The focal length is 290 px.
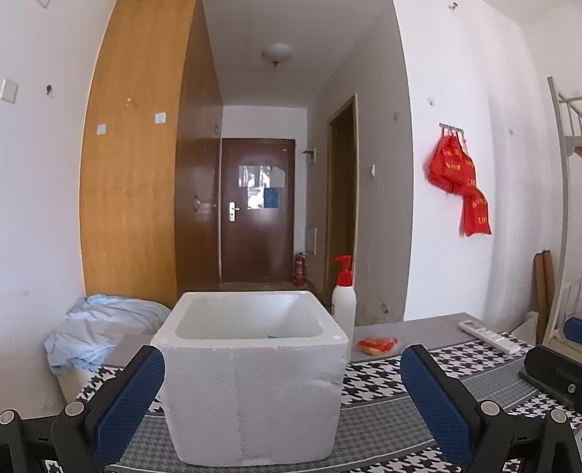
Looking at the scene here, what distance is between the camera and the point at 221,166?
3.817 metres

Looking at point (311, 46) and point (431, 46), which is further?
point (311, 46)

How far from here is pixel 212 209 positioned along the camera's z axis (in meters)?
3.104

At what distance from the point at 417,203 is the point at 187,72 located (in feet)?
4.971

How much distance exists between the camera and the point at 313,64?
8.536 feet

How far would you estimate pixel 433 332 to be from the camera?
604mm

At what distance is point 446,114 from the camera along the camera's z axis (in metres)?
1.460

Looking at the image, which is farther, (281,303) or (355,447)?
(281,303)

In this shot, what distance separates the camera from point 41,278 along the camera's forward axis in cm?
90.6

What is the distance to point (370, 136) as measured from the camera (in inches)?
77.99

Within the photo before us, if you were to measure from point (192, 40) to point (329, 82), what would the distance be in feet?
6.142

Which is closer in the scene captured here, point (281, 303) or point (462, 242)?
point (281, 303)

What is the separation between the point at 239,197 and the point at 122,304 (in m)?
2.765

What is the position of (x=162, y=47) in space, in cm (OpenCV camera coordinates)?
(-72.0, -112.2, 126.8)

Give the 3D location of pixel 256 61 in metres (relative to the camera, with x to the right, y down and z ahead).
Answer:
(-0.330, -1.810, 2.530)

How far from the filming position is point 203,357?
216 millimetres

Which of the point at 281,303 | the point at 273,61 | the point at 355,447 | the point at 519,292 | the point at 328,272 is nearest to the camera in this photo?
the point at 355,447

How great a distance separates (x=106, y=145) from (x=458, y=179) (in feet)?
6.348

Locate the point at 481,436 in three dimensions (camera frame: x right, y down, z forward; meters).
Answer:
(0.053, 0.052, 0.050)

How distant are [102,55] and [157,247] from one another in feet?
4.178

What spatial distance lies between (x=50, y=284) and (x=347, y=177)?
2.704m

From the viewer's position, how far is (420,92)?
1423 millimetres

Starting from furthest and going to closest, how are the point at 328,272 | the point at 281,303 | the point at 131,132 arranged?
the point at 328,272, the point at 131,132, the point at 281,303
